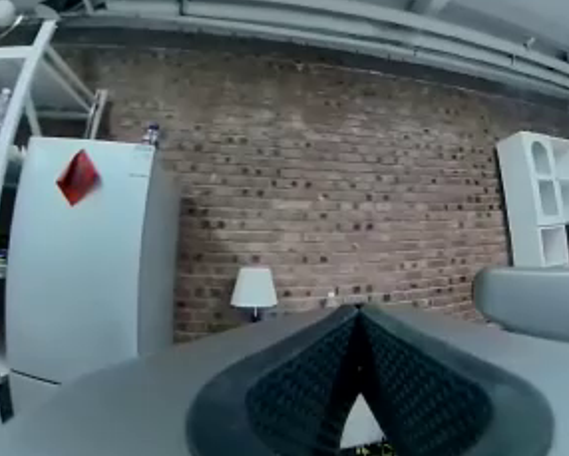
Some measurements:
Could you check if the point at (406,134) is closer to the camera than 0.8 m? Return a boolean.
false
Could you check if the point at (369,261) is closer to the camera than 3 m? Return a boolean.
true
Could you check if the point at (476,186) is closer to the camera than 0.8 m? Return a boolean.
false
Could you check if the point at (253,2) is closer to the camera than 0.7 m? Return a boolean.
false
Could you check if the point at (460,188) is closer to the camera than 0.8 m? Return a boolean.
false
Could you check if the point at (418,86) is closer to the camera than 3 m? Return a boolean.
true
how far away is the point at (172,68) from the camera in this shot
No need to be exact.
approx. 1.7 m
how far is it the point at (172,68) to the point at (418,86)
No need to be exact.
approx. 1.7 m
